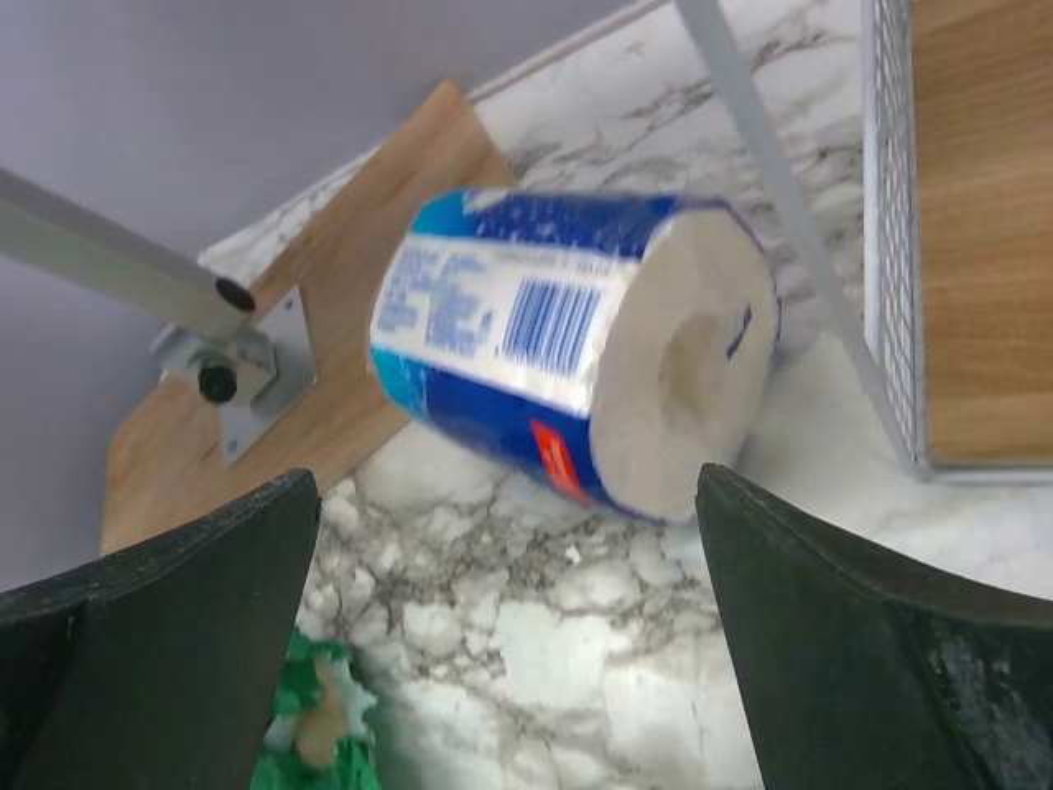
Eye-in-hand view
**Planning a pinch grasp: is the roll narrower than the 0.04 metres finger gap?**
no

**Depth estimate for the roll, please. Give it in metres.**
0.18 metres

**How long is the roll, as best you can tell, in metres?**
0.14 metres

